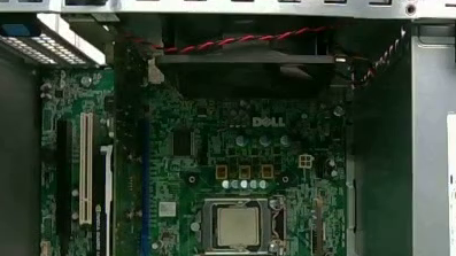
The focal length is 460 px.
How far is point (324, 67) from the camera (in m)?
0.238
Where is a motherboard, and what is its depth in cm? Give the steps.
Position in the image: (180, 201)
Opposite edges: (41, 216), (346, 227)
Apparent span = sqrt((346 - 41)^2 + (227 - 216)^2) = 305 px
True span: about 24.2 cm
Depth = focal length * true span / apparent span = 460 * 24.2 / 305 = 36.5 cm
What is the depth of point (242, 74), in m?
0.262
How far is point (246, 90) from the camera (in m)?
0.298
